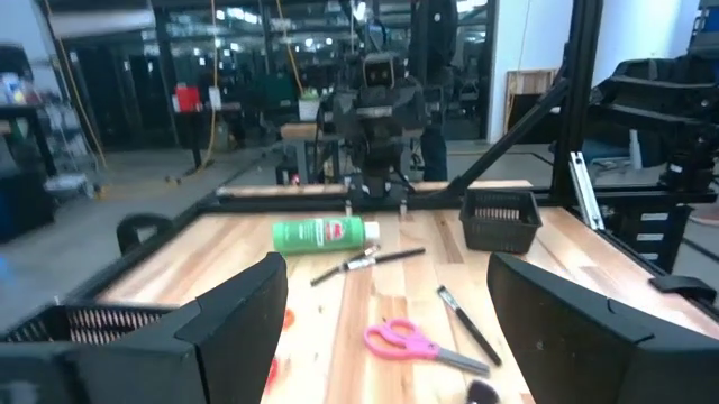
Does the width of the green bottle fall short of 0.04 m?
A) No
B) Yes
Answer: A) No
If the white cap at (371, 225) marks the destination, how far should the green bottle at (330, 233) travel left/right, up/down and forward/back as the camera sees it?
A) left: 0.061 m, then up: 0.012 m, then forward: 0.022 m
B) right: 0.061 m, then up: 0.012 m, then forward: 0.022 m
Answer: B) right: 0.061 m, then up: 0.012 m, then forward: 0.022 m
